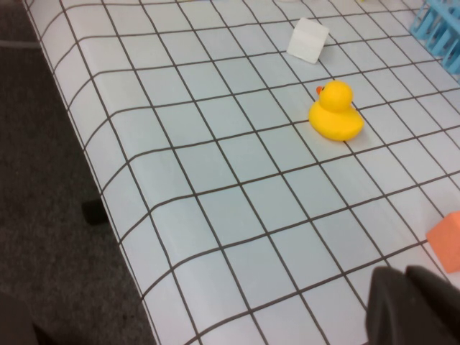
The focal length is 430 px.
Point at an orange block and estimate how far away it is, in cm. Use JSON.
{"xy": [443, 237], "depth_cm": 34.0}
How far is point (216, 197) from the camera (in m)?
0.339
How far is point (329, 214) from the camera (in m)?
0.353
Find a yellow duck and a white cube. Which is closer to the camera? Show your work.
Yellow duck: at (333, 116), depth ≈ 39.3 cm
White cube: at (309, 37), depth ≈ 45.0 cm
Compare the depths: 39.3 < 45.0
Answer: yellow duck
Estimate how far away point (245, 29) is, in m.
0.477
